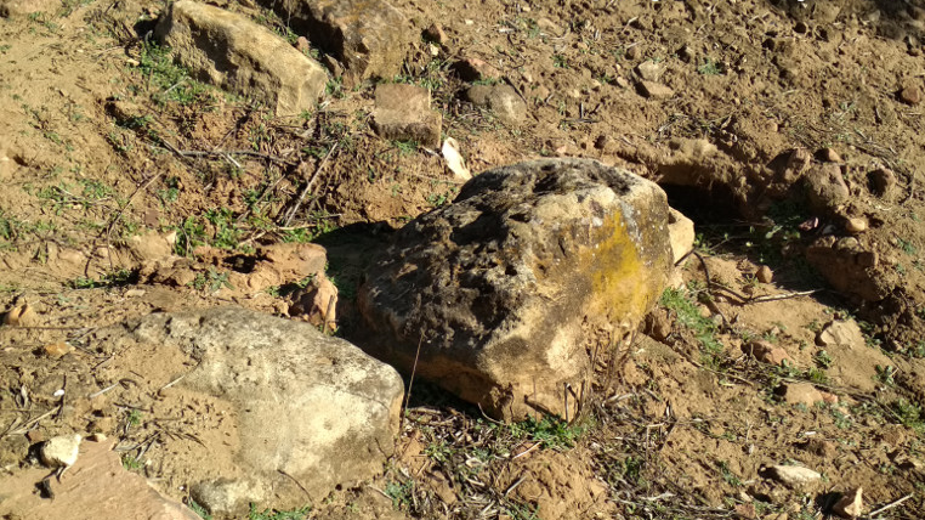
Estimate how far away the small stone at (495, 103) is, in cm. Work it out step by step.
Endpoints: (469, 87), (525, 118)
Actual span ≈ 36.8 cm
Apparent span = √((525 - 469)² + (118 - 87)²) = 64 px
Focal length ≈ 920 px
Distance from the camera = focal length × actual span / apparent span = 920 × 36.8 / 64 = 529.0 cm
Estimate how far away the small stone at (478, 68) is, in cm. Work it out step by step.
Endpoints: (453, 70), (498, 70)
Actual span ≈ 25.8 cm
Apparent span = 498 - 453 = 45 px
Distance from the camera = focal length × actual span / apparent span = 920 × 25.8 / 45 = 527.5 cm
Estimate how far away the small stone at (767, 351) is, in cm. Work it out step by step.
Endpoints: (749, 343), (789, 361)
Actual span ≈ 20.9 cm
Apparent span = √((789 - 749)² + (361 - 343)²) = 44 px
Distance from the camera = focal length × actual span / apparent span = 920 × 20.9 / 44 = 437.0 cm
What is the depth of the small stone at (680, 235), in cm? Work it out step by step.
Endpoints: (671, 207), (678, 262)
Actual span ≈ 28.2 cm
Apparent span = √((678 - 671)² + (262 - 207)²) = 55 px
Distance from the camera = focal length × actual span / apparent span = 920 × 28.2 / 55 = 471.7 cm
